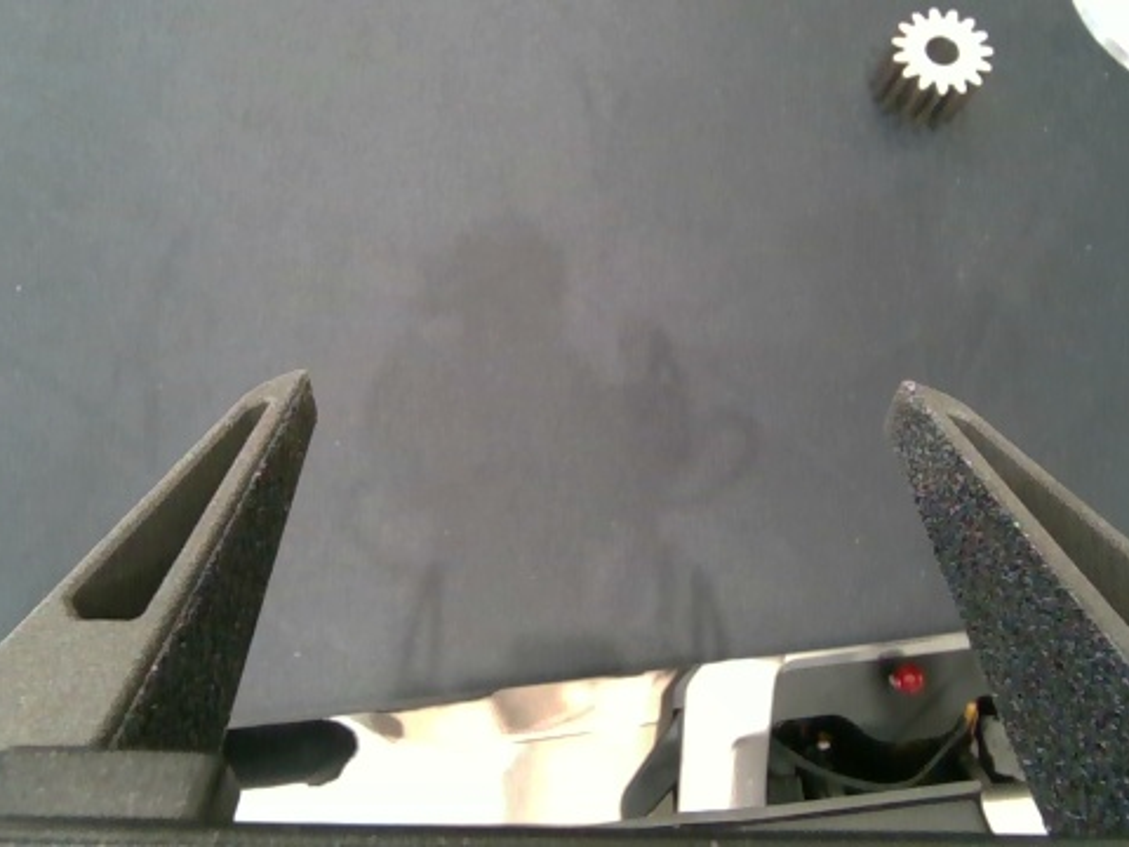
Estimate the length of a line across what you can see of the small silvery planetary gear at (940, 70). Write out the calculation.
Physical size ≈ 3.9 cm
Edge pixels: (893, 48), (976, 87)
Size in pixels = √((976 − 893)² + (87 − 48)²) = 92 px
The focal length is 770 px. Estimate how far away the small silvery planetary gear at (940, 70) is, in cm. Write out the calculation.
Depth = focal length × physical size / size in pixels = 770 × 3.9 / 92 = 32.6 cm
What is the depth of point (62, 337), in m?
0.325
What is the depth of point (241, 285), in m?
0.330
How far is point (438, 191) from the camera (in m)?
0.340
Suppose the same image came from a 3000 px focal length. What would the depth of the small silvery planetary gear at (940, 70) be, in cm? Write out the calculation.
Depth = focal length × physical size / size in pixels = 3000 × 3.9 / 92 = 127.2 cm
